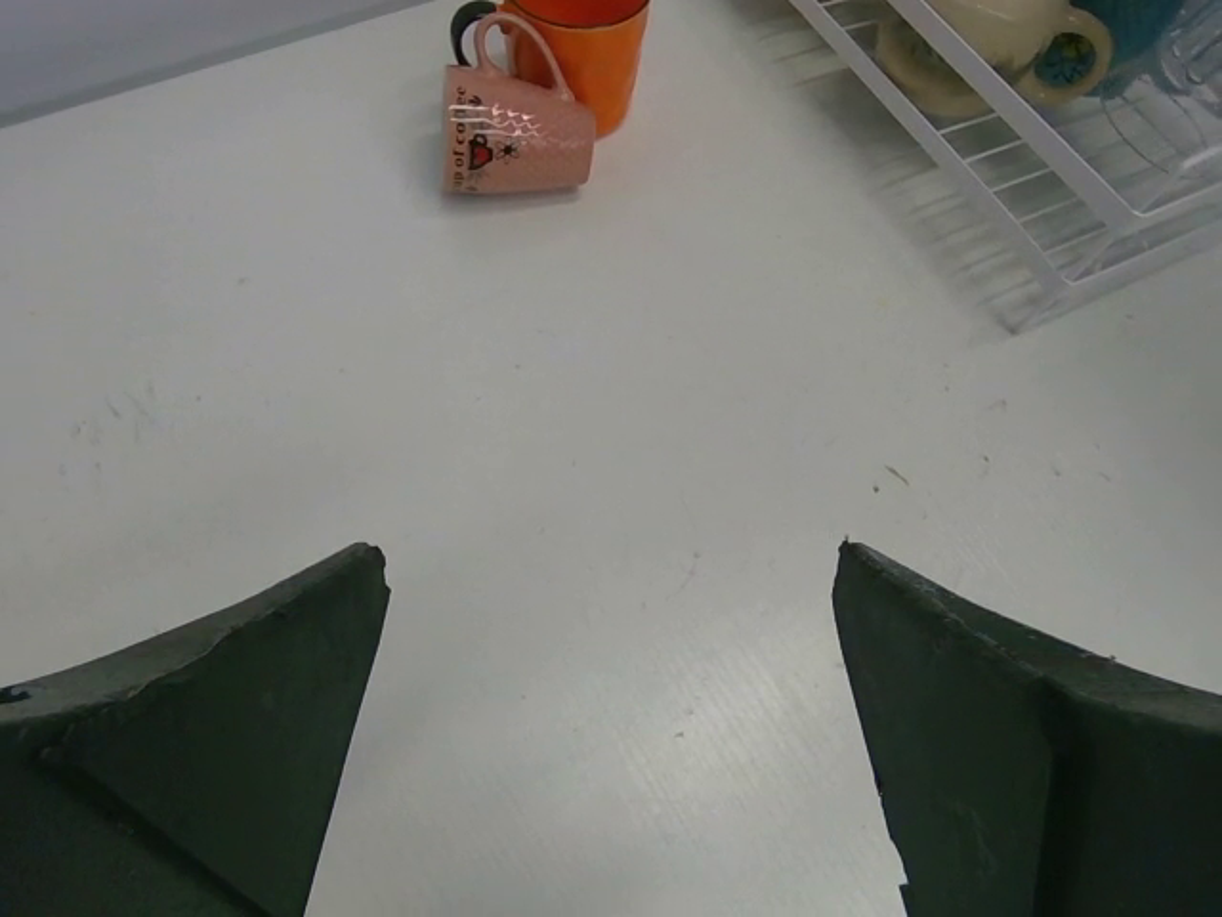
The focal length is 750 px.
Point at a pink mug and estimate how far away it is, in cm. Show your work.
Pixel: (520, 134)
Opposite edges: (445, 104), (579, 104)
Size in pixels = 579 - 445 = 134 px
Actual size ≈ 7.9 cm
Distance from the camera = focal length * actual size / size in pixels = 750 * 7.9 / 134 = 44.2 cm
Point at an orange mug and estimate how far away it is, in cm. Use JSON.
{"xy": [596, 37], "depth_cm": 42.7}
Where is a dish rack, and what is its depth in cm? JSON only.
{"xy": [1100, 186], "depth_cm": 37.8}
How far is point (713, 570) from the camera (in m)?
0.385
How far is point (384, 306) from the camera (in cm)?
43.2
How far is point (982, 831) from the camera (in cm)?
8.9
